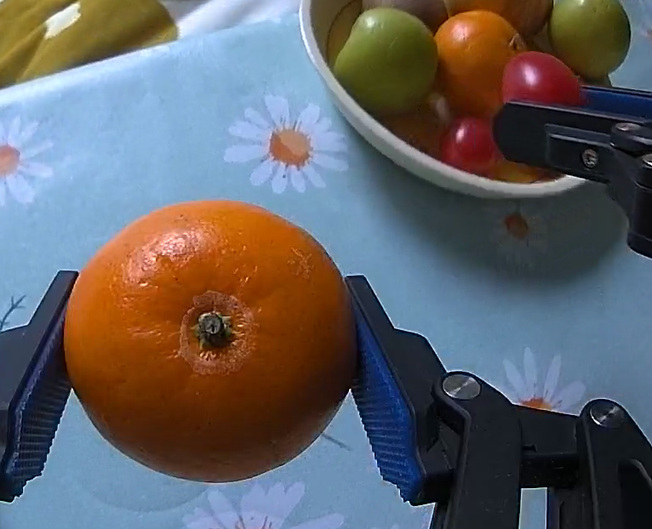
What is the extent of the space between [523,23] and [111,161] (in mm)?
244

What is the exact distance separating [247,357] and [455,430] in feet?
0.119

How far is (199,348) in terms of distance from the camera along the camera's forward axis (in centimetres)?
8.1

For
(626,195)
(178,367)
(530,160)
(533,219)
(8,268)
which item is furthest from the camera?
(533,219)

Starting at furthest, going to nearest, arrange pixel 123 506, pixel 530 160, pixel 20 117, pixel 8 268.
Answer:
1. pixel 20 117
2. pixel 8 268
3. pixel 123 506
4. pixel 530 160

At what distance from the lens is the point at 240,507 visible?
188 mm

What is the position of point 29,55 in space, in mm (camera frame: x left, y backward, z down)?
(310, -456, -214)

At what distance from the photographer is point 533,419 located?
0.279 ft

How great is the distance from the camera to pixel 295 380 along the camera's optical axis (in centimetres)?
8.7

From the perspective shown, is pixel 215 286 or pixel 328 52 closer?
pixel 215 286

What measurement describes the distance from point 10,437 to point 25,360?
17 millimetres

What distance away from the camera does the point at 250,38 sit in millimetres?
285

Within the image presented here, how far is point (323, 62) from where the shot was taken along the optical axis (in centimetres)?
23.8

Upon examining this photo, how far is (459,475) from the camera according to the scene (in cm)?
7.0

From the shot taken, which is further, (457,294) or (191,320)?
(457,294)

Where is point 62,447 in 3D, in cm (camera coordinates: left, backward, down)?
(9.7, -18.0, 7.8)

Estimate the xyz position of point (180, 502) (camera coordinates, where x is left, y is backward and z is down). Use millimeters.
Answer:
(50, -184, 95)

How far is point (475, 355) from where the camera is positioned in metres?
0.234

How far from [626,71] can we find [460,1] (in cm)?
18.2

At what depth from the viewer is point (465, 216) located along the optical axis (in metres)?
0.263

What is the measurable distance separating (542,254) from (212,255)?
0.730 ft

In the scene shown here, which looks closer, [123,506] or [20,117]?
[123,506]

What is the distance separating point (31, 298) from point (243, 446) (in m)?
0.160
